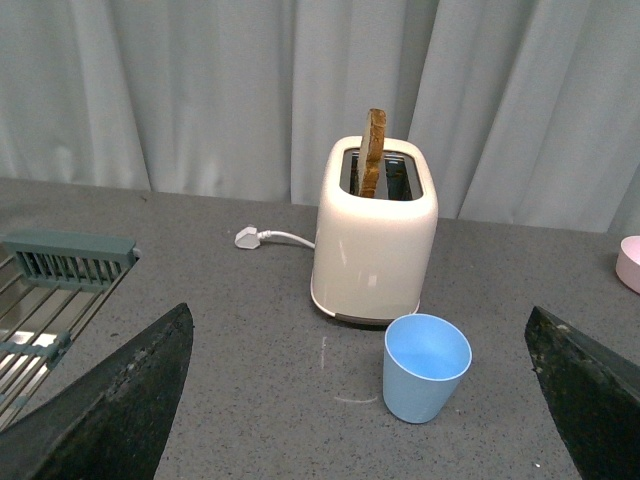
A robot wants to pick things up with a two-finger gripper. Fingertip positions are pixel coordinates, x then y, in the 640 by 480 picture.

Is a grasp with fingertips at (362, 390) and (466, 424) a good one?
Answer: No

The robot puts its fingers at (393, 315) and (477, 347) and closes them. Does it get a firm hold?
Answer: No

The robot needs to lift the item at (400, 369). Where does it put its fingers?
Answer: [[377, 346], [470, 379]]

